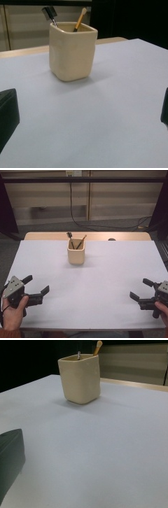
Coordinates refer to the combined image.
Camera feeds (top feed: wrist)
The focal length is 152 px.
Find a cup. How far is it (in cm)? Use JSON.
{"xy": [72, 50], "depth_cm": 28.7}
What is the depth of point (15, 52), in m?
0.49
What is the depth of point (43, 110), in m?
0.25
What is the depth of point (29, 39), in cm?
152.4
